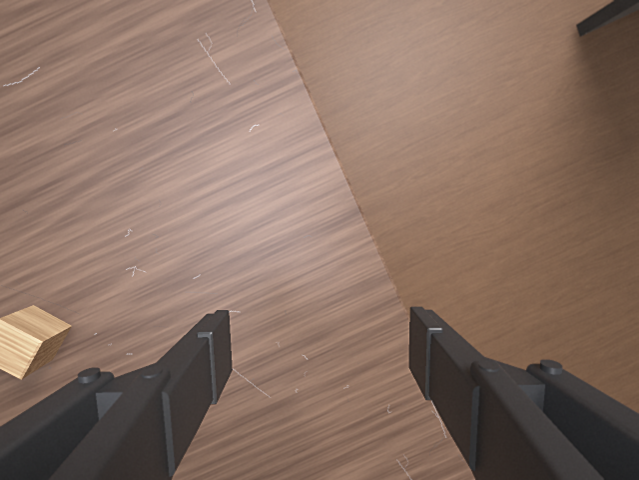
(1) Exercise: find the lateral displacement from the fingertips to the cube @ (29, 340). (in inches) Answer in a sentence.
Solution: To line the gripper up with the cube @ (29, 340), it needs to move 6.8 inches left.
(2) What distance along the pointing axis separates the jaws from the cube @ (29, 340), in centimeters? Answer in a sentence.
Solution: In the pointing direction, the distance still to close between the jaws and the cube @ (29, 340) is 7.0 centimeters.
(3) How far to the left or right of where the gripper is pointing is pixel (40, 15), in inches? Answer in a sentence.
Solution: The horizontal offset in the image from the tool tip to pixel (40, 15) is 6.7 inches left.
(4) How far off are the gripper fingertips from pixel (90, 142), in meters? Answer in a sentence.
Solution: Measured at the fingertips, my distance to pixel (90, 142) is 0.199 meters.
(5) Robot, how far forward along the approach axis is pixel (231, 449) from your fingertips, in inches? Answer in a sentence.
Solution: The gripper's remaining advance to be level with pixel (231, 449) is 3.9 inches.
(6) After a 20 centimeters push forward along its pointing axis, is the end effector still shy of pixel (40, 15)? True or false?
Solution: false
